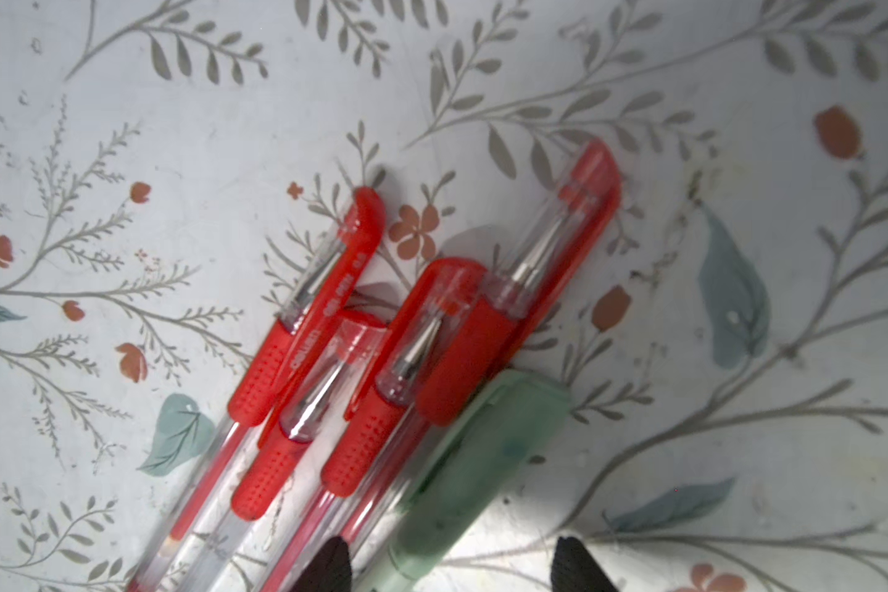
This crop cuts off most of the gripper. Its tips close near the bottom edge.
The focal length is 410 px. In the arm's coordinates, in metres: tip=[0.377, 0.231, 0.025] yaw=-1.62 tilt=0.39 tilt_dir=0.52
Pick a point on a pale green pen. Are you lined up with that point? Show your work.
Pale green pen: at (481, 455)
Going straight down, the gripper lands at: (466, 543)
Gap right in the picture ≈ 0.004 m
Gap up in the picture ≈ 0.023 m
Picture right, in the arm's axes = (cos(yaw), sin(yaw)) = (cos(-1.62), sin(-1.62)) = (-0.049, -0.999)
Picture up, in the arm's axes = (-sin(yaw), cos(yaw)) = (0.999, -0.049)
Move = gap right × picture right + gap up × picture up = 0.004 × (-0.049, -0.999) + 0.023 × (0.999, -0.049) = (0.023, -0.005) m
New position = tip + move = (0.377, 0.231) + (0.023, -0.005) = (0.400, 0.226) m
Length of the move = √(0.023² + (-0.005)²) = 0.024 m
Lined up (within 0.02 m)? 0.024 ≥ 0.02, so no
